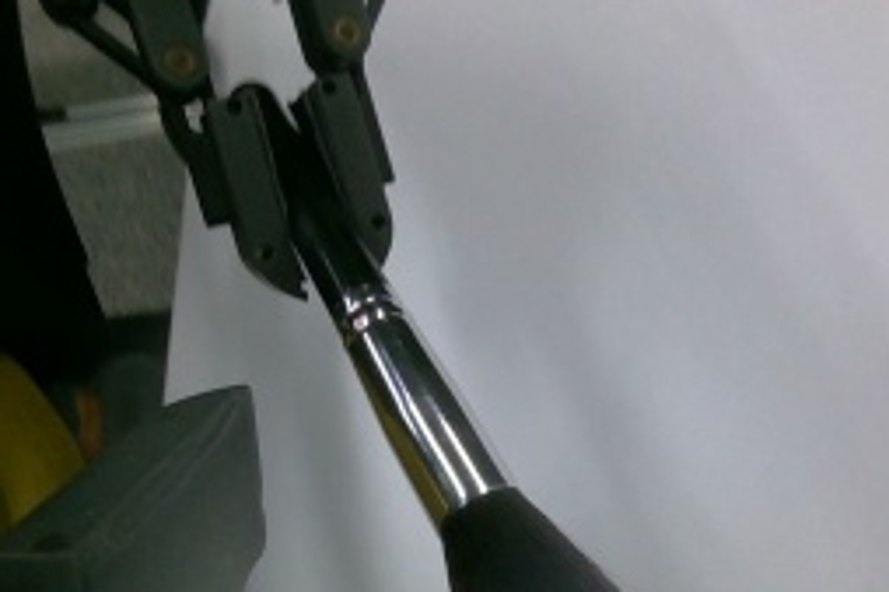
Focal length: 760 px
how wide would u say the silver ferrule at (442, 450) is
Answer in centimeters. 1.2 cm.
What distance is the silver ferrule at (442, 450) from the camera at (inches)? 4.4 in.
